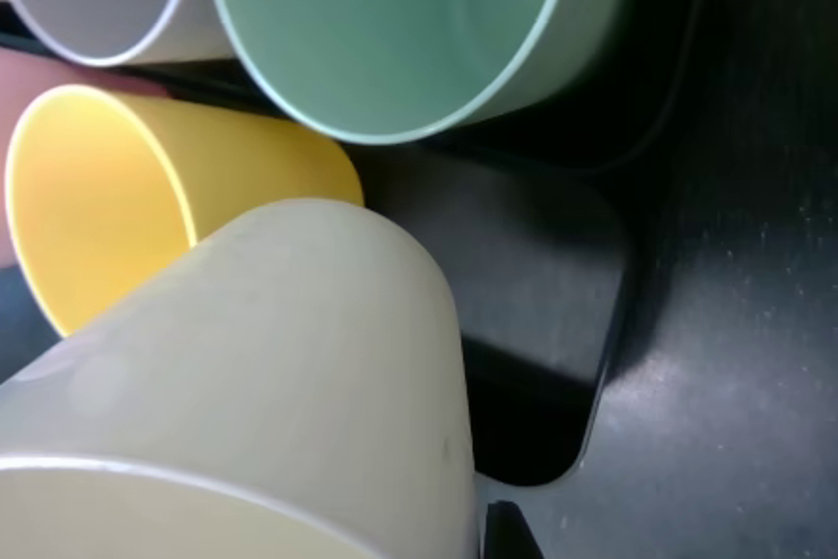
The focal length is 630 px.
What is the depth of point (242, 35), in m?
0.116
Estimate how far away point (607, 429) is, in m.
0.201
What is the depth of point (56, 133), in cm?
16.9
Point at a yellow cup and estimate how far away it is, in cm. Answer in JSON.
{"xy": [236, 161], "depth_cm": 15.9}
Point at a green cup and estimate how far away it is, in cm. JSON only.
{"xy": [393, 48], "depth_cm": 15.0}
